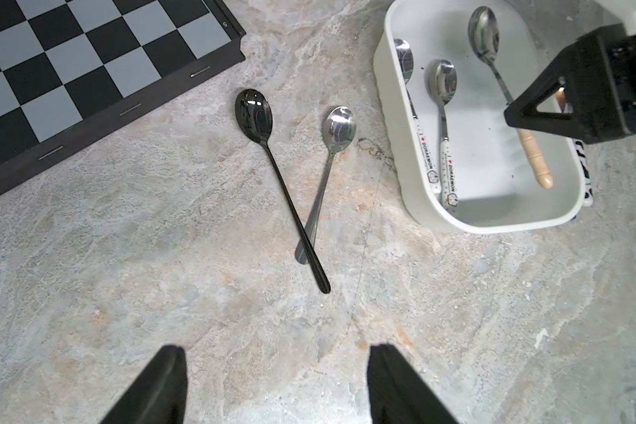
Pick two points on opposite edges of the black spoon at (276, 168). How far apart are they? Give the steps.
Actual size: about 20.6 cm
Opposite edges: (243, 90), (329, 292)
Size in the image = sqrt((329 - 243)^2 + (292 - 90)^2) = 220 px
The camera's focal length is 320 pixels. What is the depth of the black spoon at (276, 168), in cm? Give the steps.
Depth = focal length * actual size / size in the image = 320 * 20.6 / 220 = 30.0 cm
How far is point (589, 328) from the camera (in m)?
0.32
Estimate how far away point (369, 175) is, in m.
0.35
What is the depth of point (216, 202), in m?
0.33
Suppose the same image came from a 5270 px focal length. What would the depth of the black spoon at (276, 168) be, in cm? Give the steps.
Depth = focal length * actual size / size in the image = 5270 * 20.6 / 220 = 493.5 cm
